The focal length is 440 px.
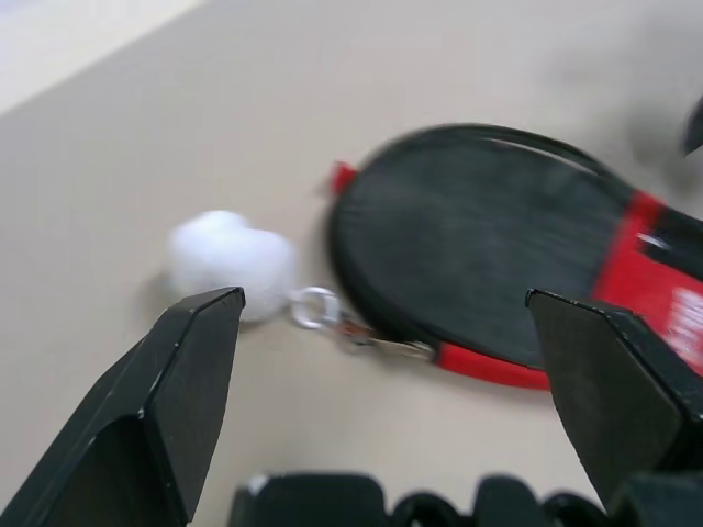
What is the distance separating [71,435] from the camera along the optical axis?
0.057 metres

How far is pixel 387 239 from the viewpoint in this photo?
0.764 ft

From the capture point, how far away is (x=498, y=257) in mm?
231

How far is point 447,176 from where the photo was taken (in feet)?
0.870

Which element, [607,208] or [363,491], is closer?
[363,491]

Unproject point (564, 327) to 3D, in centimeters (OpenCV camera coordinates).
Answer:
(4.4, 1.3, 8.8)

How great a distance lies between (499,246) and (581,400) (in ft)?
0.533

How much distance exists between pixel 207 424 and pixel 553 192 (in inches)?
9.56

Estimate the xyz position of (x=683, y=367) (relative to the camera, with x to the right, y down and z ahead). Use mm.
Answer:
(50, 15, 65)

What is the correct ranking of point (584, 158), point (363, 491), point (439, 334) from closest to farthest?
point (363, 491) < point (439, 334) < point (584, 158)

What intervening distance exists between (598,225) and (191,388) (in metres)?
0.243

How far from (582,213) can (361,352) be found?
0.153m

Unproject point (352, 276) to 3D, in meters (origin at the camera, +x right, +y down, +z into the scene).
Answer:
(0.000, 0.005, 0.223)

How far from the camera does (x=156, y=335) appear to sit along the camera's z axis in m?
0.070

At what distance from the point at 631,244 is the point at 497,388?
0.120m

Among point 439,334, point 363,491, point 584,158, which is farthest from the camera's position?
point 584,158

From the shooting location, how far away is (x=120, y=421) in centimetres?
5.8

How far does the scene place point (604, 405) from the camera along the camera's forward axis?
0.074m

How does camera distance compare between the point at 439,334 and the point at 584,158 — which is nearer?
the point at 439,334

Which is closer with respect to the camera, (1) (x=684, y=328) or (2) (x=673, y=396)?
(2) (x=673, y=396)

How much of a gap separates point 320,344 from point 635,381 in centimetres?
15.2

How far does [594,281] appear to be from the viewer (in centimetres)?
22.4

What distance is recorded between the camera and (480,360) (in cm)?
19.2
